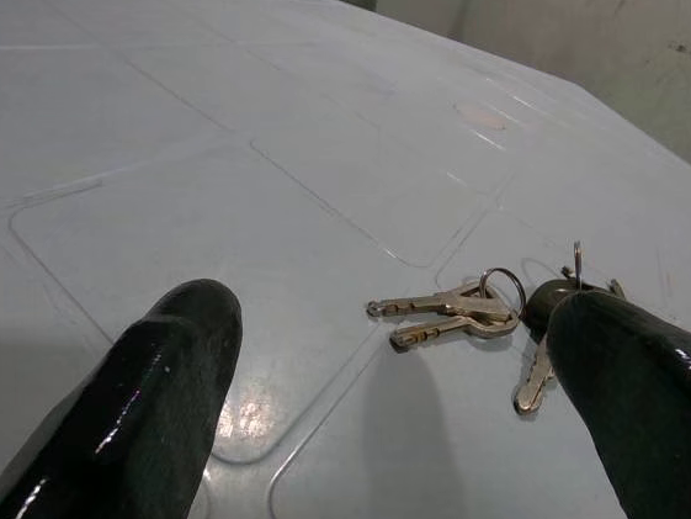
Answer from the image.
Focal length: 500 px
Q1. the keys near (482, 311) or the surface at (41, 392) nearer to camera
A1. the surface at (41, 392)

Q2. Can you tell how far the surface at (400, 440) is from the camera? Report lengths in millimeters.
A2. approx. 125 mm

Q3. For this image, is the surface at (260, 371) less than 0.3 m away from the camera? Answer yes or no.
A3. yes

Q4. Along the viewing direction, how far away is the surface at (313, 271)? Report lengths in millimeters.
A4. approx. 169 mm

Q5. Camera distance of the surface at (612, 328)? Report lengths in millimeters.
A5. approx. 80 mm

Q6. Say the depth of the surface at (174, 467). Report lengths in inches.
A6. approx. 2.8 in

